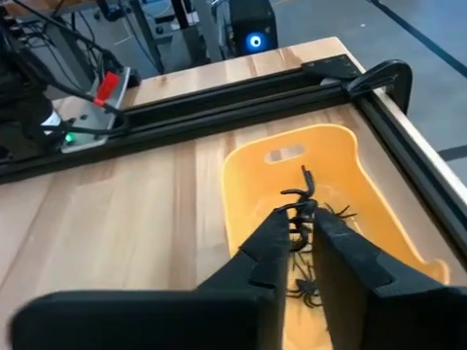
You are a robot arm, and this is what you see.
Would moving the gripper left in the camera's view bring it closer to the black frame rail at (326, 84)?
No.
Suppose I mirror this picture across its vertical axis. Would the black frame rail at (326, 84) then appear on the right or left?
Left.
